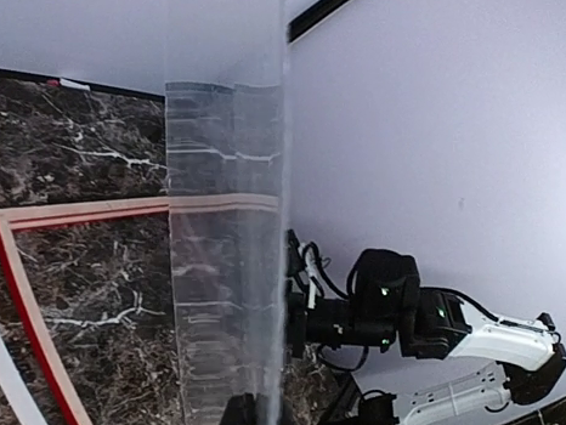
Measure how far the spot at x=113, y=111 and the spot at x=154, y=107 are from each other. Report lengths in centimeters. 12.7
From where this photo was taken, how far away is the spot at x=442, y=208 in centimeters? 79.9
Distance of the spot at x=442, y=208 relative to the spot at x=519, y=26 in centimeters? 40.8
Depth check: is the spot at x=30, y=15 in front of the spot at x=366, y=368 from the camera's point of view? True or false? true
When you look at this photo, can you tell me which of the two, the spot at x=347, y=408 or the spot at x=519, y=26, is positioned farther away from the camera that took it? spot at x=347, y=408
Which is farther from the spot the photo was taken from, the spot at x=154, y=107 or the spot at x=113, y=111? spot at x=154, y=107
